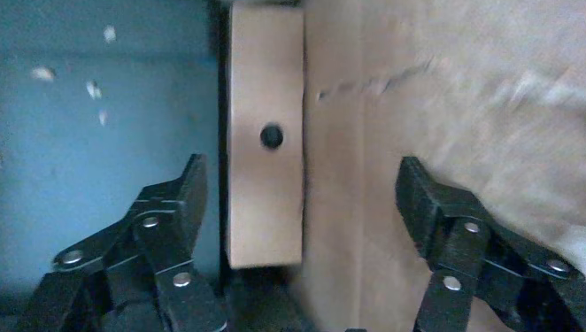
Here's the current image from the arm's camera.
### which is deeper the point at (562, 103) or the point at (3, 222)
The point at (3, 222)

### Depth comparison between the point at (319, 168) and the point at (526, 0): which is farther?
The point at (319, 168)

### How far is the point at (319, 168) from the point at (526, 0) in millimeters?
148 mm

